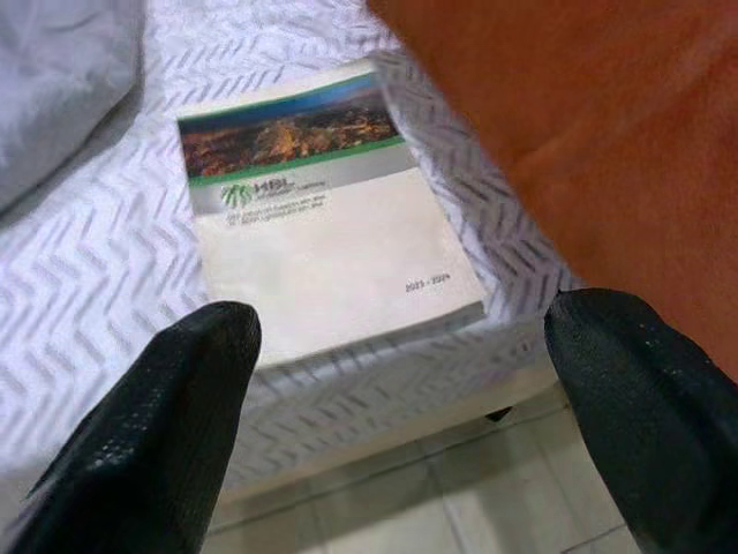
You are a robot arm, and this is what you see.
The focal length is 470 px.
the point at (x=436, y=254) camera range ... 38 centimetres
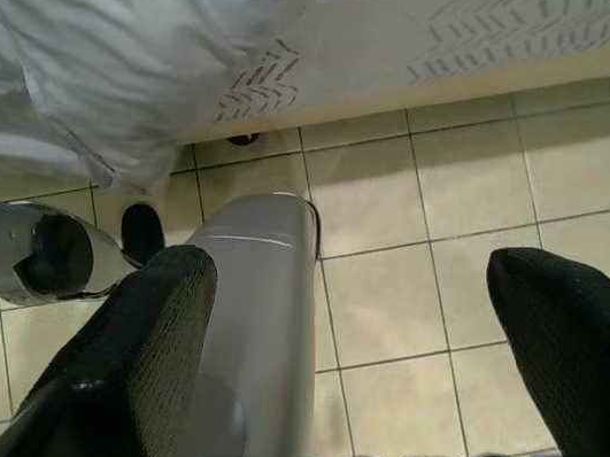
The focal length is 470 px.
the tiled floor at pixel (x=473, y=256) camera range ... 73 centimetres
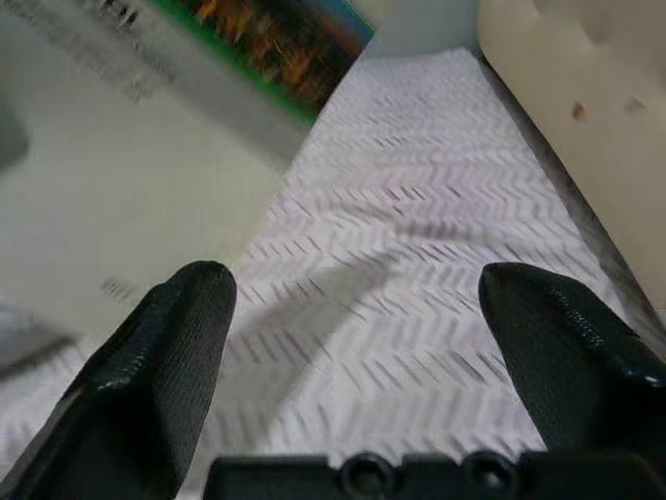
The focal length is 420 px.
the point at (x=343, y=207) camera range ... 51 centimetres
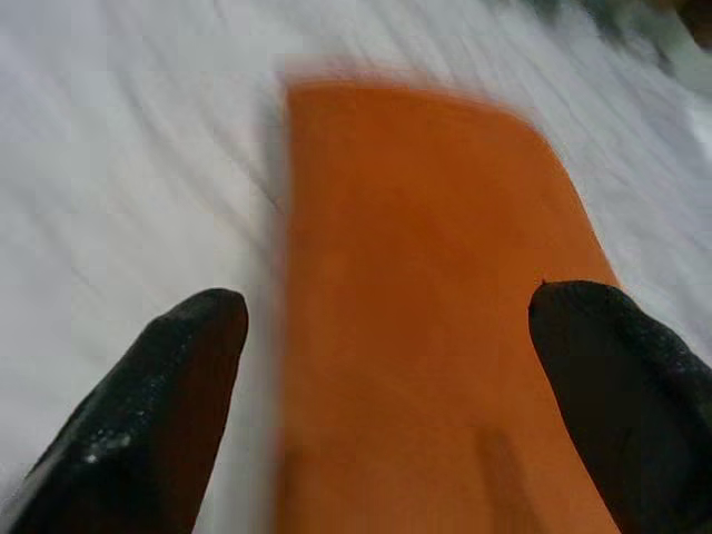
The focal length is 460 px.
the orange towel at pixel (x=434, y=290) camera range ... 20 centimetres
